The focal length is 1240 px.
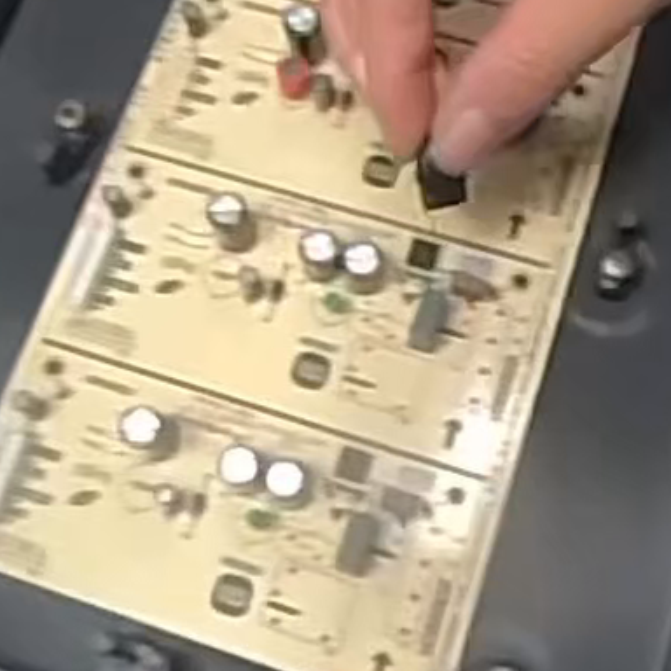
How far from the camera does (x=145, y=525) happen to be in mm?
304

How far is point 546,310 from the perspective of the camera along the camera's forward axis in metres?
0.313

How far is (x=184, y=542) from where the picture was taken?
0.990 feet

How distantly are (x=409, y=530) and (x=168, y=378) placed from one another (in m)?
0.071

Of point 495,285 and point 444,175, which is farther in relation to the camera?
point 495,285

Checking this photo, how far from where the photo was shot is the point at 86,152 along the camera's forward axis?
331mm

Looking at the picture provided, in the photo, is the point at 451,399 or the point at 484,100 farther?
the point at 451,399

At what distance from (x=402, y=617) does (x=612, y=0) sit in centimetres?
14.7

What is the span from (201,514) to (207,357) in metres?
0.040

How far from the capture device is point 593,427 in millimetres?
304

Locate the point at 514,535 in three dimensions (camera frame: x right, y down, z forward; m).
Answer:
(0.043, 0.048, 0.299)

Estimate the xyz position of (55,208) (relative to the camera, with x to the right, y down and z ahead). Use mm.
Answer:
(-75, -34, 334)

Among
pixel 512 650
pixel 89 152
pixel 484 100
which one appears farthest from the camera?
pixel 89 152

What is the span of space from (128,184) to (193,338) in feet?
0.153

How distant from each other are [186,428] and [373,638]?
68 millimetres

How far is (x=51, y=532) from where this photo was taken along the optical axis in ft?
1.001

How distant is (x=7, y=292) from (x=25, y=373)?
0.025 metres

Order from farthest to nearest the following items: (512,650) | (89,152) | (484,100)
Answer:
(89,152) > (512,650) > (484,100)

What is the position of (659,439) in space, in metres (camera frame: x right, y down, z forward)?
(0.079, 0.025, 0.303)

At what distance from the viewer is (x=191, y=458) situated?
1.008 ft

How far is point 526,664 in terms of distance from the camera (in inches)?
11.41

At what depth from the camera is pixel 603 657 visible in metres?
0.290

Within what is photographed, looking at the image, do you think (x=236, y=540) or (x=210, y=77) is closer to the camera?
(x=236, y=540)
